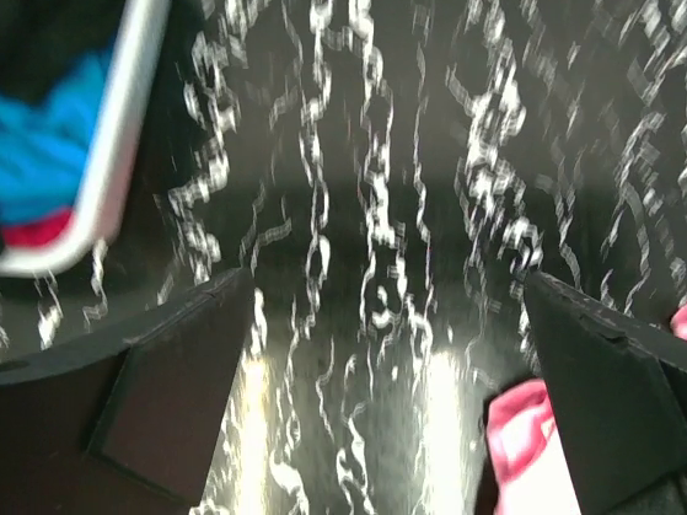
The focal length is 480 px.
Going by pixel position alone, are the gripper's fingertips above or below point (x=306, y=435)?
Above.
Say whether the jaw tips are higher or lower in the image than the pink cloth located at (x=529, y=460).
Higher.
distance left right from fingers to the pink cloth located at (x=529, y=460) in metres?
right: 0.108
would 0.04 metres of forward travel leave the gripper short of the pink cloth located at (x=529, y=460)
No.
